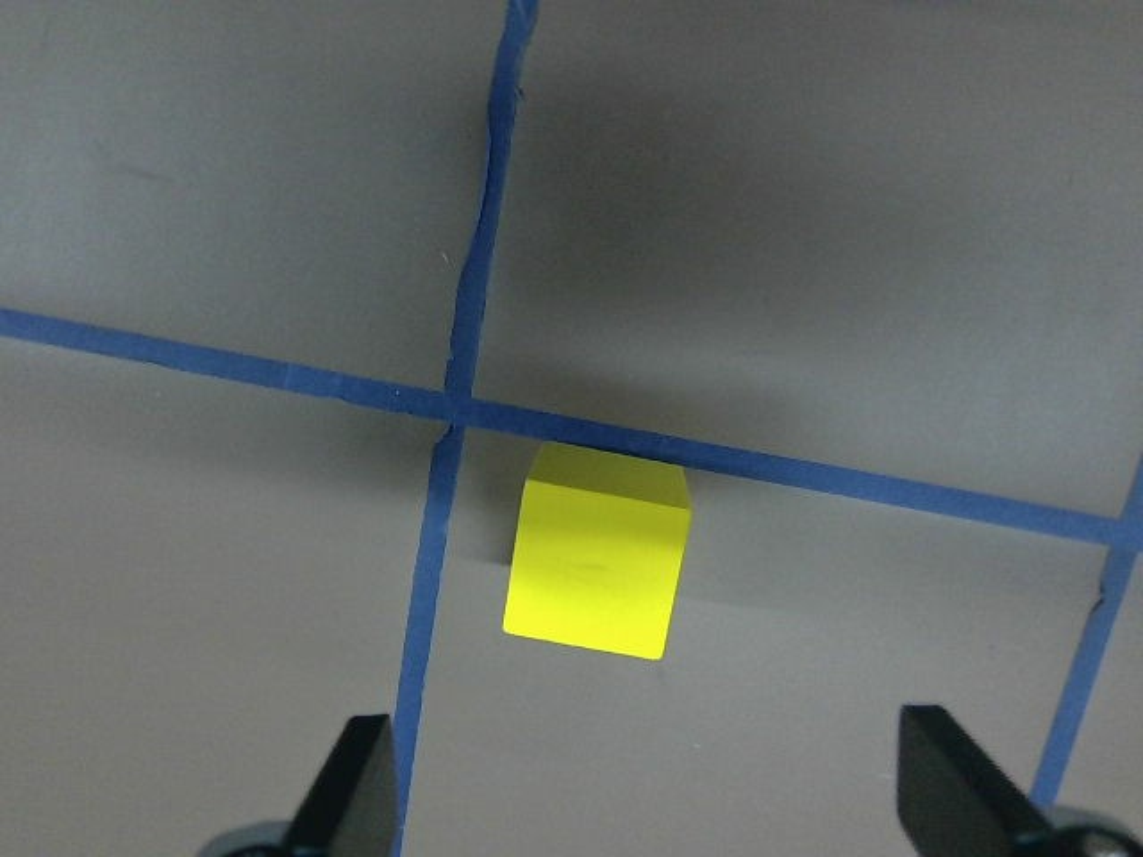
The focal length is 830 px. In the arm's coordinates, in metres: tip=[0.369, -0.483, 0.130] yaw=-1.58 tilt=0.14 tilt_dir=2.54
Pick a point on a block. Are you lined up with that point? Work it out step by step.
Block: pixel (597, 559)
Where the gripper would land: (640, 570)
Gap right in the image ~ -0.012 m
Gap up in the image ~ 0.003 m
Image right, in the arm's axes = (cos(yaw), sin(yaw)) = (cos(-1.58), sin(-1.58)) = (-0.009, -1.000)
Image up, in the arm's axes = (-sin(yaw), cos(yaw)) = (1.000, -0.009)
Move = gap right * image right + gap up * image up = -0.012 * (-0.009, -1.000) + 0.003 * (1.000, -0.009) = (0.003, 0.012) m
Target = tip + move = (0.369, -0.483) + (0.003, 0.012) = (0.372, -0.471) m
Distance to move = sqrt(0.003**2 + 0.012**2) = 0.012 m
Lined up (within 0.02 m)? 0.012 < 0.02, so yes
